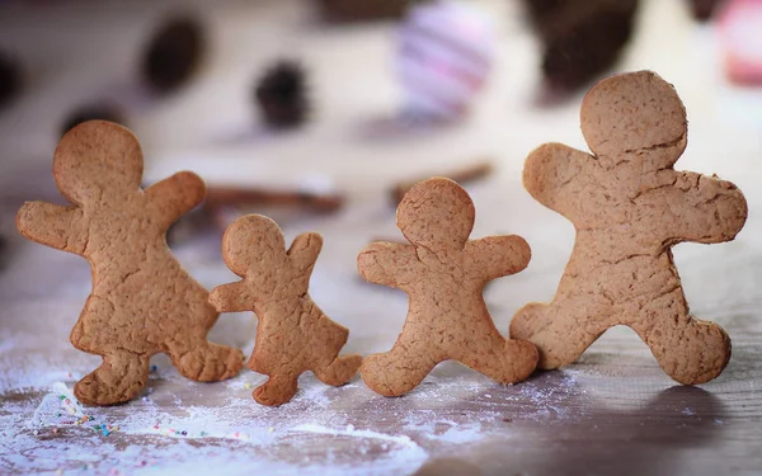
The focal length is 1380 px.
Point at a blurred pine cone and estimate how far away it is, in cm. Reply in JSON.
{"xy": [173, 55], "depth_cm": 82.9}
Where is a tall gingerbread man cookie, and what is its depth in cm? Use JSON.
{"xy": [630, 231], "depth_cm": 48.1}
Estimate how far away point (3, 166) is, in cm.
77.2
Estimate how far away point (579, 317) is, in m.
0.492
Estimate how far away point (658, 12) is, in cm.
82.2
